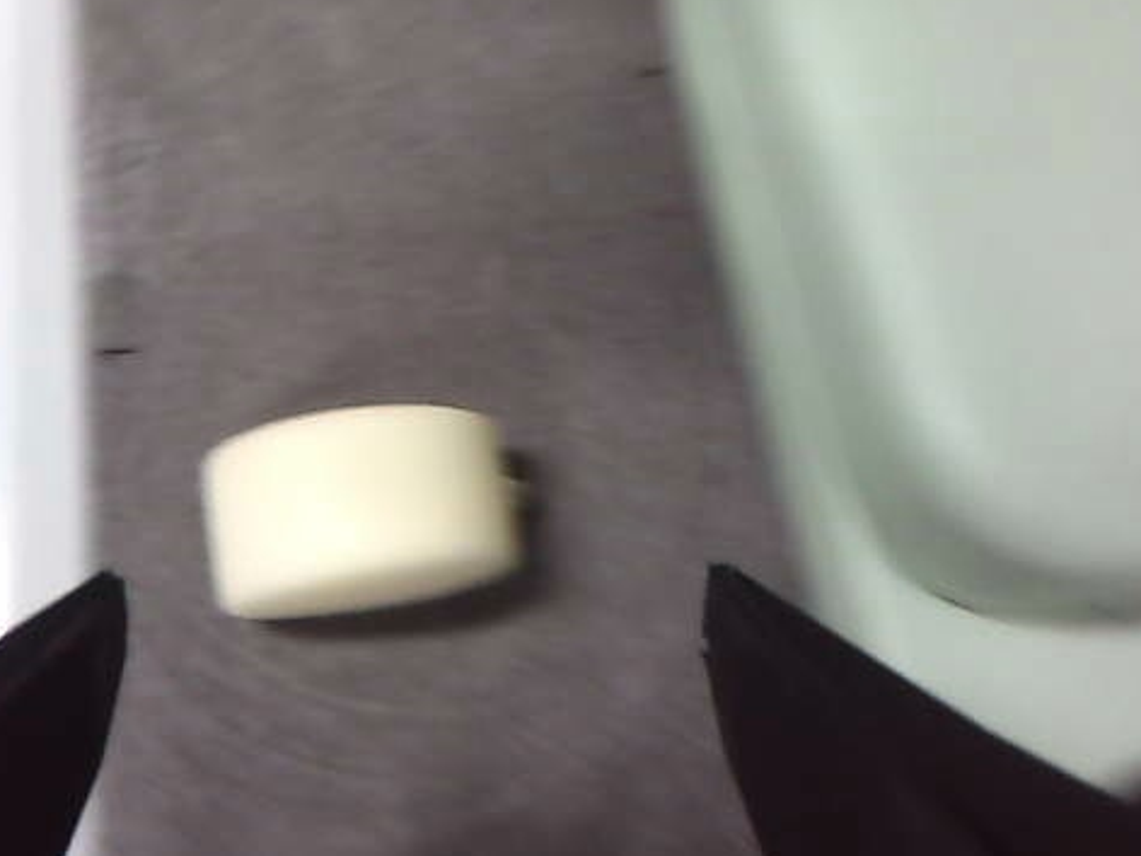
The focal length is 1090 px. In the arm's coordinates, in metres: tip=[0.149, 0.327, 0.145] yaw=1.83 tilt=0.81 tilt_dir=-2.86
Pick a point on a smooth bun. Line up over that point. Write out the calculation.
Smooth bun: pixel (354, 511)
Where the gripper would land: (425, 721)
Offset right in the picture ≈ -0.014 m
Offset up in the picture ≈ 0.034 m
Picture right, in the arm's axes = (cos(yaw), sin(yaw)) = (cos(1.83), sin(1.83)) = (-0.256, 0.967)
Picture up, in the arm's axes = (-sin(yaw), cos(yaw)) = (-0.967, -0.256)
Move = offset right × picture right + offset up × picture up = -0.014 × (-0.256, 0.967) + 0.034 × (-0.967, -0.256) = (-0.029, -0.022) m
New position = tip + move = (0.149, 0.327) + (-0.029, -0.022) = (0.120, 0.305) m
Distance to move = √((-0.029)² + (-0.022)²) = 0.036 m
Lined up before the move (within 0.02 m)? 0.036 ≥ 0.02, so no
